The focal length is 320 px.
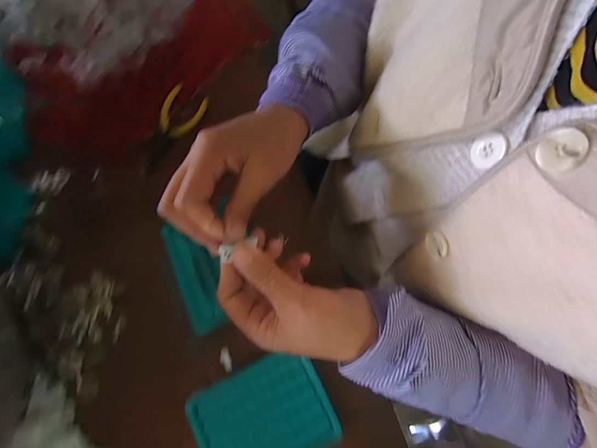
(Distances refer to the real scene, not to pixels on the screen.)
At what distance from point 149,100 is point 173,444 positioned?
415mm

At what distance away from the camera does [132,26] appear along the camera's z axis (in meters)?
0.45

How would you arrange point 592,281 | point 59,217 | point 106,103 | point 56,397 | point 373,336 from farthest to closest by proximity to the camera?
point 106,103 → point 59,217 → point 56,397 → point 373,336 → point 592,281

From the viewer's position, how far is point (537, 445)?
0.25 meters

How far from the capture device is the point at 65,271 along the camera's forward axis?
361mm

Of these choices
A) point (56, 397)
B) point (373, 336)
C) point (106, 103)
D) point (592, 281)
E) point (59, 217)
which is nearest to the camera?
point (592, 281)

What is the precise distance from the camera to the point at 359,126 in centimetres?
31.8

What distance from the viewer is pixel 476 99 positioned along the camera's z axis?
20.4cm

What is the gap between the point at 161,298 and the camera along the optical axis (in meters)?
0.38

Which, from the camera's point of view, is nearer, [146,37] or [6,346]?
[6,346]

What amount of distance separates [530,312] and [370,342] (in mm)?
102

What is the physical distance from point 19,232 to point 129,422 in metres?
0.26

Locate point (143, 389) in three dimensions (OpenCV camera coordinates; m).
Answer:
(-0.167, 0.179, 0.344)

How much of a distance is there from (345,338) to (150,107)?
39.3 centimetres

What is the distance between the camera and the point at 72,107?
424 mm

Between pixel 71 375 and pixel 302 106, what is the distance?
1.203ft

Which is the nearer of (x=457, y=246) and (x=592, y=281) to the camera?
(x=592, y=281)

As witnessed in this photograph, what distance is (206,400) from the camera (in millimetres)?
326

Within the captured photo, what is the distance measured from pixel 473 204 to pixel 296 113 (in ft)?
0.50

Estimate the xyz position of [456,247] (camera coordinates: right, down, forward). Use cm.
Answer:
(11.6, 1.7, 23.1)

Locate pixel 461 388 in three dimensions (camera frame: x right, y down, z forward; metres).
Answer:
(0.123, 0.123, 0.237)

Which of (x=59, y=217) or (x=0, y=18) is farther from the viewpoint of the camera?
(x=0, y=18)

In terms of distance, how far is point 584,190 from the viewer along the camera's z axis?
0.521 feet
